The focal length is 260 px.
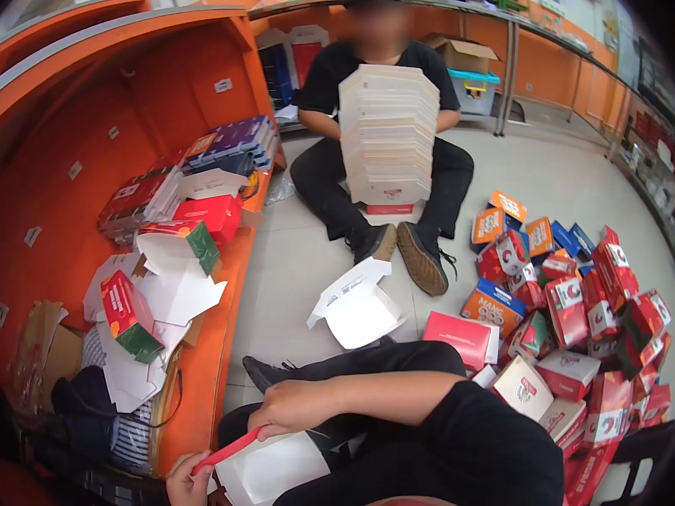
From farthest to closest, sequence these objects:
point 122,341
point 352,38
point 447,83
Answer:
point 447,83 > point 352,38 > point 122,341

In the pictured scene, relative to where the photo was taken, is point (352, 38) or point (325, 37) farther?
point (325, 37)

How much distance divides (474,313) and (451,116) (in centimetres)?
69.5

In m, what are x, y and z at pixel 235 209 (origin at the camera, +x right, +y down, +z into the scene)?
(-0.249, -0.109, 0.602)

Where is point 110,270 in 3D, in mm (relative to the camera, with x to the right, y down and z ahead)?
(-802, 54, 661)

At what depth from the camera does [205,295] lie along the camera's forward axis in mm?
488

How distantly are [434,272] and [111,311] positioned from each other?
2.599ft

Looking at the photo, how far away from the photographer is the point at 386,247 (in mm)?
819

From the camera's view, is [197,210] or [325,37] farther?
[325,37]

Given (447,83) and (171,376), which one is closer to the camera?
(171,376)

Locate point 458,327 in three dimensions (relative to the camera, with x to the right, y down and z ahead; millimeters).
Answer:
(301, 179, 577)

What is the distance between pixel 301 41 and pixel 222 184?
4.575 feet

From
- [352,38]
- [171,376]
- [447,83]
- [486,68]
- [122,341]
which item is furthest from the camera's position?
[486,68]

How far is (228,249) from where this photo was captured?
0.714m

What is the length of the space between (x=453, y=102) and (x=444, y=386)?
932 mm

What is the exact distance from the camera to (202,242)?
0.498 m

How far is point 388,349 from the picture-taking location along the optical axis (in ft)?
1.615

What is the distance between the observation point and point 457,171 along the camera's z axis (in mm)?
846

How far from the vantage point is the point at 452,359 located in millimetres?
451

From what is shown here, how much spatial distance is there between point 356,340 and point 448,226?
20.56 inches

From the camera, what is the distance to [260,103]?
96.7 centimetres

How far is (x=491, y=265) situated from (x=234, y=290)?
754mm

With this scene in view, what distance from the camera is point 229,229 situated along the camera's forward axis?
0.578 m
